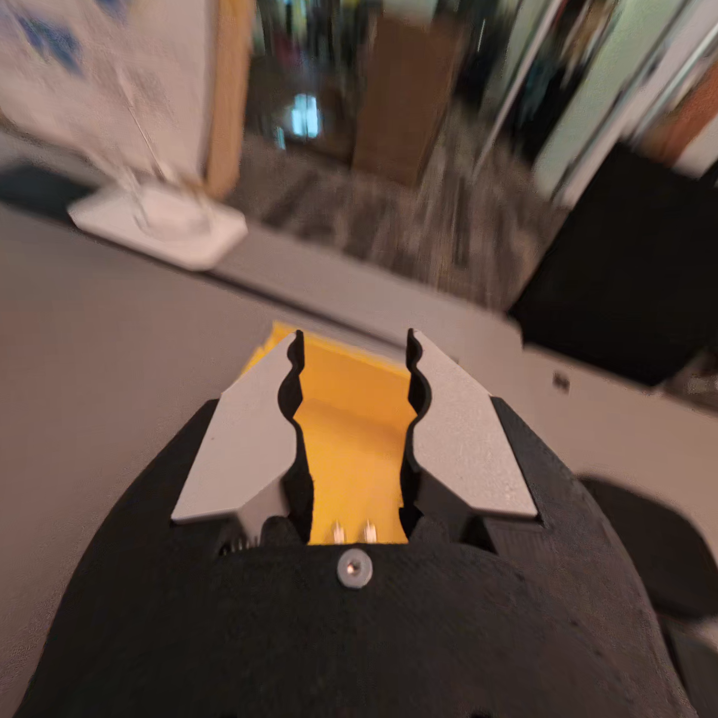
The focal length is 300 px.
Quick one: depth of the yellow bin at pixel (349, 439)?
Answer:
The yellow bin at pixel (349, 439) appears at a camera distance of 0.362 m.
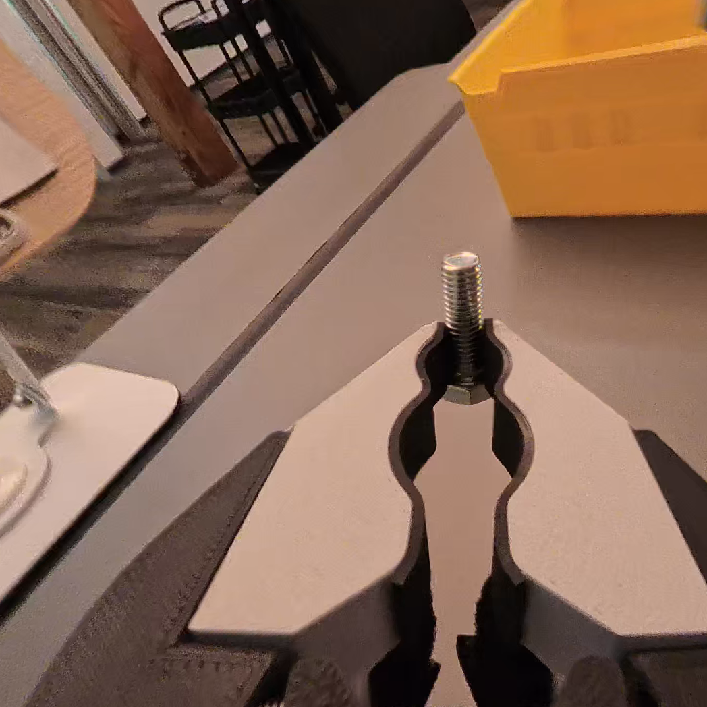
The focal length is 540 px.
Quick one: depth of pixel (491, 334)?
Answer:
Pixel (491, 334) appears at a camera distance of 0.121 m.
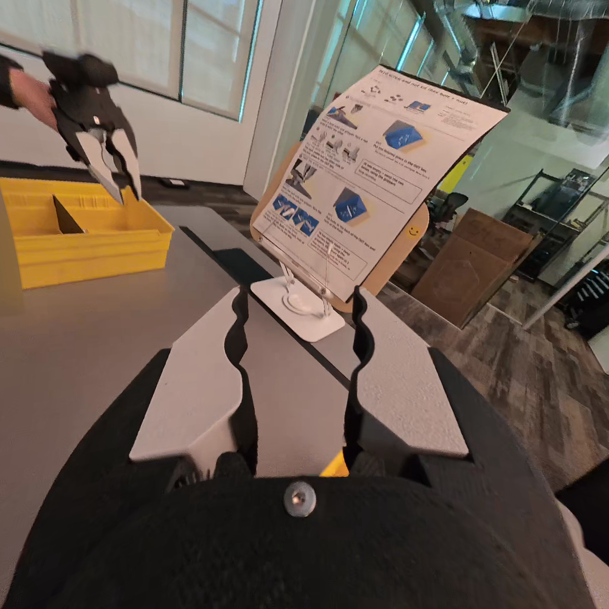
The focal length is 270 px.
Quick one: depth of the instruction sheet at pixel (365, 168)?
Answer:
The instruction sheet at pixel (365, 168) appears at a camera distance of 0.500 m.
